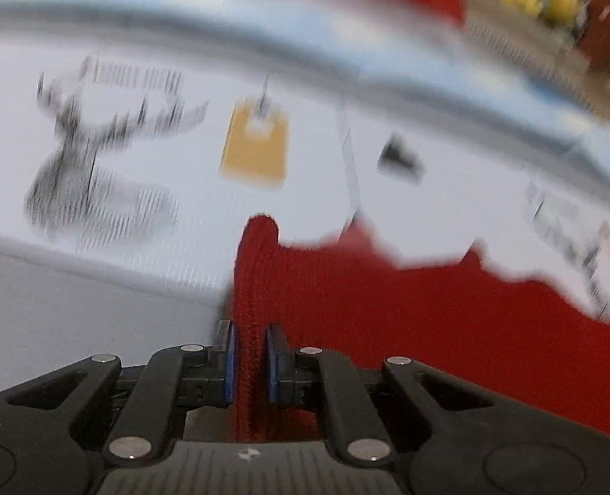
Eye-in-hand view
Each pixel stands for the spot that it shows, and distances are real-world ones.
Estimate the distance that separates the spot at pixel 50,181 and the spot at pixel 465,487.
Just about 32.5 centimeters.
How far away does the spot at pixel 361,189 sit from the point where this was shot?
38.7 centimeters.
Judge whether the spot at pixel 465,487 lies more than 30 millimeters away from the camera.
Yes.
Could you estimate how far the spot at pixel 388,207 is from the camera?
The camera is 38.3 centimeters from the spot at pixel 388,207.
